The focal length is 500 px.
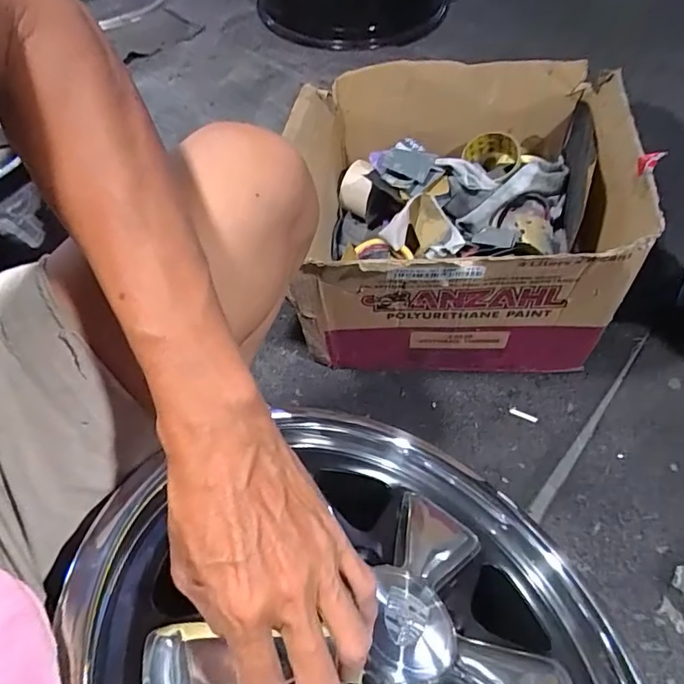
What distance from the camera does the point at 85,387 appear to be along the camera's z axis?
0.315 m

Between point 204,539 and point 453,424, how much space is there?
19.09 inches

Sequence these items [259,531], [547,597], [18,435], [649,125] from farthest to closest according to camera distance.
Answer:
1. [649,125]
2. [547,597]
3. [18,435]
4. [259,531]

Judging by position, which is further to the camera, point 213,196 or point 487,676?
point 487,676

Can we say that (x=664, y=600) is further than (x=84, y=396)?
Yes

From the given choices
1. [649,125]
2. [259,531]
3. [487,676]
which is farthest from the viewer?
[649,125]

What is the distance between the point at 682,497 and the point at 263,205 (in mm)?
626

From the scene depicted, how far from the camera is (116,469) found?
33.7 cm

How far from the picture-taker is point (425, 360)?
0.696m

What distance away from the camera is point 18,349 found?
1.018 feet

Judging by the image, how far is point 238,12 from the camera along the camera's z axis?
1502 millimetres

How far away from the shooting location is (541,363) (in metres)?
0.690

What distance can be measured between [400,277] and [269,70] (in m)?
0.841

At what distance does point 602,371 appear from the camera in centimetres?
71.1

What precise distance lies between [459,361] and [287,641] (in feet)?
1.669

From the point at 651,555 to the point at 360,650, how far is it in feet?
1.629

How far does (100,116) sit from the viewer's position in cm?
24.9

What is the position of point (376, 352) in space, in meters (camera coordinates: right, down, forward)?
(0.046, 0.014, 0.683)

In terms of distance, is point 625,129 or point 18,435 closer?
point 18,435

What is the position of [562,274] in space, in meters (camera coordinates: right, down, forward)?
(0.235, -0.072, 0.537)

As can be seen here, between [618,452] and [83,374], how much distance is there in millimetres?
633

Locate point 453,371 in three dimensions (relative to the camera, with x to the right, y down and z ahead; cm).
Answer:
(15.8, 4.3, 71.5)

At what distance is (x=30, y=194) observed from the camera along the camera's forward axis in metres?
0.702
